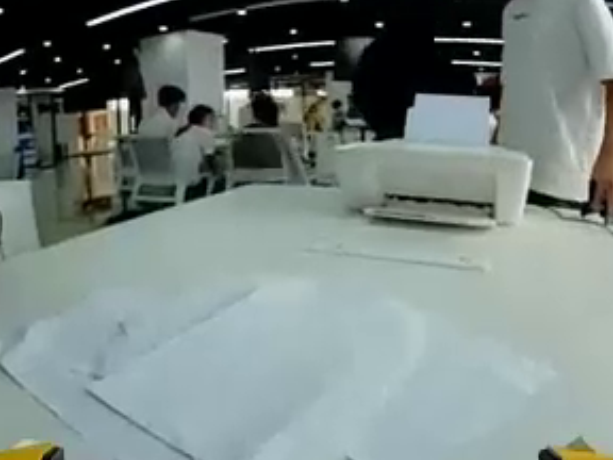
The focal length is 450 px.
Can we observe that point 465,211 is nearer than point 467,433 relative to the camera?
No

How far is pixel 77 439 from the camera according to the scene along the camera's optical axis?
25.8 centimetres

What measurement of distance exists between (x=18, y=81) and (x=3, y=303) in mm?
6087

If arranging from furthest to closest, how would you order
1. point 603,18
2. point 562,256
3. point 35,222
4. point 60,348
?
1. point 35,222
2. point 603,18
3. point 562,256
4. point 60,348

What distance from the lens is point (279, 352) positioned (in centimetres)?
39.0

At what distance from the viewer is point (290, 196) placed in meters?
1.193

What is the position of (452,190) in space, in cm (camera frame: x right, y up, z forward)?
(30.8, 8.5, 91.2)

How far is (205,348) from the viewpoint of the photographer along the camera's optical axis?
39.6 centimetres

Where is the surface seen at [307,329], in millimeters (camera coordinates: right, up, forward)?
(1, -98, 436)

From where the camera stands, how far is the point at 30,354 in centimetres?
36.3

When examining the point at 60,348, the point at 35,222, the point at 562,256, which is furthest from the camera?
the point at 35,222

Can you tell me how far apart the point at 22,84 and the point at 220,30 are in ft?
9.321

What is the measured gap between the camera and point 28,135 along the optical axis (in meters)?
4.848

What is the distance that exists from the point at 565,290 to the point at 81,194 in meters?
5.246

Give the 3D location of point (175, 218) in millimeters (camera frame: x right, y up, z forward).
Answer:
(-286, 27, 954)

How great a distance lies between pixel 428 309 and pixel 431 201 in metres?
0.506

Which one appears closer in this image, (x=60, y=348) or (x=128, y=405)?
(x=128, y=405)

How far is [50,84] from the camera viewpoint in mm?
5022

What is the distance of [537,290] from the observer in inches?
20.49

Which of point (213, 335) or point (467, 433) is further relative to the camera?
point (213, 335)

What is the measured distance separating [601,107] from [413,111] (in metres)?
0.521

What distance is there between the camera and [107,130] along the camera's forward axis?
4869 mm

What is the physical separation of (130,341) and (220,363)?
10.2 centimetres
